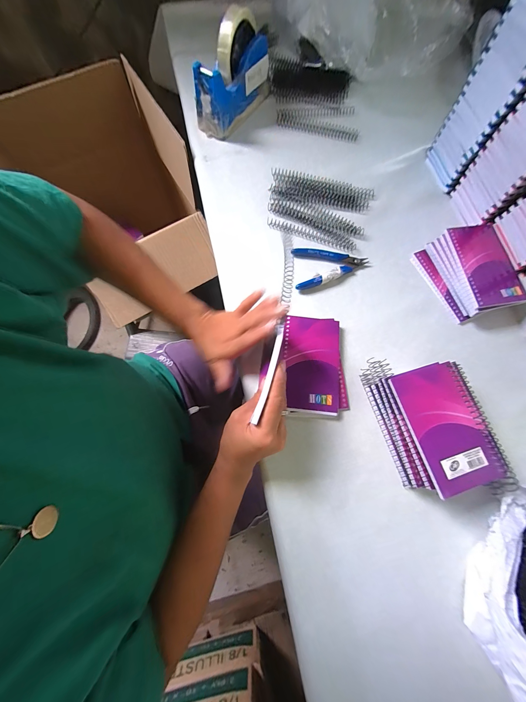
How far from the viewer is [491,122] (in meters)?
0.351

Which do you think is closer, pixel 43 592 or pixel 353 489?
pixel 43 592

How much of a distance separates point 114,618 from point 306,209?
0.532 meters

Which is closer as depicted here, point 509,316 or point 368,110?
point 509,316

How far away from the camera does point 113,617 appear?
0.603ft

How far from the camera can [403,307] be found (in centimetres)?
38.1

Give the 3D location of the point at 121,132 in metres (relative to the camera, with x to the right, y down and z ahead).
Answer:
(-0.340, -0.524, 0.596)

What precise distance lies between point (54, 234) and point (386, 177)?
20.13 inches

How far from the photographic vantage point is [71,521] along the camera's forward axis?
0.573 feet

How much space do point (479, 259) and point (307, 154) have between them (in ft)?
1.109

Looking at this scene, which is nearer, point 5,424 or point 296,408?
point 5,424

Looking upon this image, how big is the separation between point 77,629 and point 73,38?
1.153 m

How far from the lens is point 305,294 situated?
38.3 centimetres

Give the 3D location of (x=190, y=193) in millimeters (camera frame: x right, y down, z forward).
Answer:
(-170, -371, 586)

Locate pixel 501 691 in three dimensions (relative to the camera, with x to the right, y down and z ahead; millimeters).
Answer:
(248, 354, 258)

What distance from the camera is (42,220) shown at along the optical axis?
226mm

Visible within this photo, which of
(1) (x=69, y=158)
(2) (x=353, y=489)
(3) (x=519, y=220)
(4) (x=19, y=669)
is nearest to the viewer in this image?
(4) (x=19, y=669)

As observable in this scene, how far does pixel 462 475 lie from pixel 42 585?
0.365m

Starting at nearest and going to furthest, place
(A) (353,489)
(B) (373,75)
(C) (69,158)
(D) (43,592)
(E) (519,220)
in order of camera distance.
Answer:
1. (D) (43,592)
2. (A) (353,489)
3. (E) (519,220)
4. (B) (373,75)
5. (C) (69,158)

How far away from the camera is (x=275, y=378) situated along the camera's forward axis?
0.855 feet

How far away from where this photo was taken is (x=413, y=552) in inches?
11.59

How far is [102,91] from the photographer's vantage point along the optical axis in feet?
1.669

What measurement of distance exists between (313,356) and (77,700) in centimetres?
33.7
